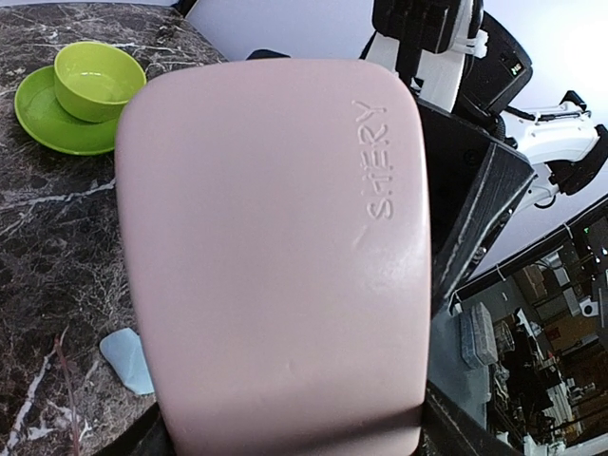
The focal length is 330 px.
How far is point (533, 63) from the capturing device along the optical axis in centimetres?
48.1

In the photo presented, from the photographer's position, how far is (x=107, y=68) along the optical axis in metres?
0.322

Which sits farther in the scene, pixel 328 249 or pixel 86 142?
pixel 86 142

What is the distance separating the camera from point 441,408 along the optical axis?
7.2 centimetres

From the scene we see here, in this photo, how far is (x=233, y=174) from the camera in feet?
0.202

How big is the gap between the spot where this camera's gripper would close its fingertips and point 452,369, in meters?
0.638

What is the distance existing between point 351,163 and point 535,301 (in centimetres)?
574.7

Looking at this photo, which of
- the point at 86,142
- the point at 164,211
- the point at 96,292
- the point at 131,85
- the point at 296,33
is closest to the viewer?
the point at 164,211

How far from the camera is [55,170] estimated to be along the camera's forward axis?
0.254 m

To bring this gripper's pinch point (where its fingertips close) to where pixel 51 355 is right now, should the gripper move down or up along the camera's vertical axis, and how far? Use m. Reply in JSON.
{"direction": "down", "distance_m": 0.039}

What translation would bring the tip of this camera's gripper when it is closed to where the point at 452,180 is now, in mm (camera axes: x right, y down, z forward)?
(67, -76, 40)

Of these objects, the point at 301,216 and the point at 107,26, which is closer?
the point at 301,216

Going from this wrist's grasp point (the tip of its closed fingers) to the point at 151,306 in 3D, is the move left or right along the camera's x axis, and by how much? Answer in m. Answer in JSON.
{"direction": "left", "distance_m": 0.032}

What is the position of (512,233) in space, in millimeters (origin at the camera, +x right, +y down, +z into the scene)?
(503, 9, 643)

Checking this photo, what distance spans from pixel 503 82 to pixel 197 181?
198mm

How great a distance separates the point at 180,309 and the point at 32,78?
1.231ft

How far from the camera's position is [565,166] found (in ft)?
1.068

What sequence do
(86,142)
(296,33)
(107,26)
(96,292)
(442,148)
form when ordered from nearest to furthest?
(442,148) → (96,292) → (86,142) → (107,26) → (296,33)

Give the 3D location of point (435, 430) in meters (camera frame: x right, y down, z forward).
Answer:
(0.037, 0.053, 0.070)

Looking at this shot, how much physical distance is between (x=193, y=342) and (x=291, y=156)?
0.043m

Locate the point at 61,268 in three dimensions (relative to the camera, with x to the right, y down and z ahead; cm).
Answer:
(-19.4, 3.2, 22.0)

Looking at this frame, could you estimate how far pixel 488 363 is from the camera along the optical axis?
0.629 meters

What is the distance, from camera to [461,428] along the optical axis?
63 millimetres

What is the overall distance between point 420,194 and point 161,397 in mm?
74

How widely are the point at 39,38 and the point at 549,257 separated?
1.058m

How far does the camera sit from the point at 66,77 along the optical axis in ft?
0.908

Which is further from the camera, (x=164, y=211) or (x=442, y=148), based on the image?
(x=442, y=148)
